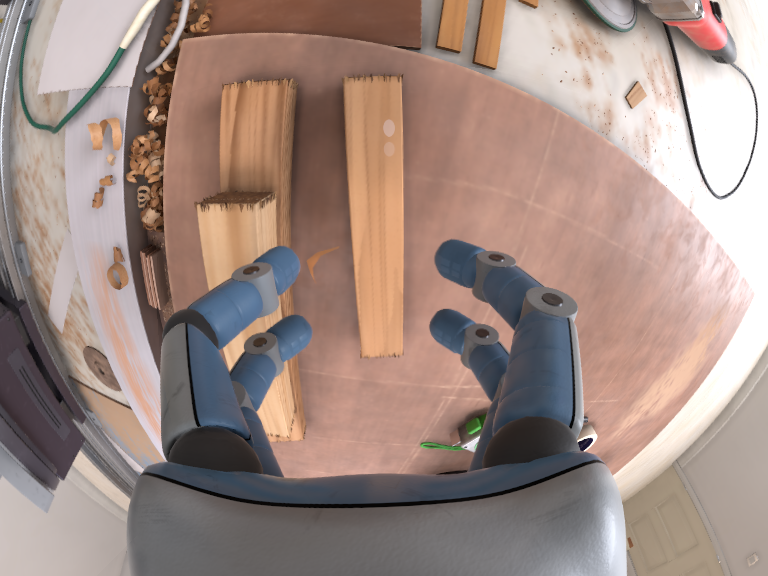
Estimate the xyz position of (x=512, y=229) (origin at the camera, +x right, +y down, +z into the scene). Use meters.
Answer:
(0.106, -0.048, 0.219)

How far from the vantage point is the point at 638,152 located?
0.198 meters

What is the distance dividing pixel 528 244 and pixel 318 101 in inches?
7.91

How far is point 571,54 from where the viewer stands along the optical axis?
0.517ft

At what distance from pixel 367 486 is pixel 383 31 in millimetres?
244

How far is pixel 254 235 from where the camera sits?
14.9cm

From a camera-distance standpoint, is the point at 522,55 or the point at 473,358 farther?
the point at 522,55

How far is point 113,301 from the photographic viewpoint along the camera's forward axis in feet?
0.694

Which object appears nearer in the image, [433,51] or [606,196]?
[433,51]

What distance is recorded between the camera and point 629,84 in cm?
16.3

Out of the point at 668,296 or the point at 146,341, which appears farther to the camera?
the point at 668,296

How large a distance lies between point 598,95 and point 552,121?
0.083 metres

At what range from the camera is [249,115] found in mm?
146

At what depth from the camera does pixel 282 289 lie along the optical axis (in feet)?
0.366

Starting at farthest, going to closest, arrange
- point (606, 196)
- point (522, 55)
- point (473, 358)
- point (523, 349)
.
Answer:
point (606, 196) > point (522, 55) > point (473, 358) > point (523, 349)

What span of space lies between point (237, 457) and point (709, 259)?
0.579m

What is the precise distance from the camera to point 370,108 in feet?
0.493

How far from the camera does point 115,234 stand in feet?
0.588

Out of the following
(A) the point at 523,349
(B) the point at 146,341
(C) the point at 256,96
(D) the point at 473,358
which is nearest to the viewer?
(A) the point at 523,349

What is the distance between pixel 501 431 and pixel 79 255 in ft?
1.233

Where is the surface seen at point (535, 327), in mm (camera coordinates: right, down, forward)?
(39, 10, 67)

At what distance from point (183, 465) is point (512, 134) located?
24.4 centimetres

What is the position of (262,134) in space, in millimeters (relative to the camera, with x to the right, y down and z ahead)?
(-76, -96, 153)
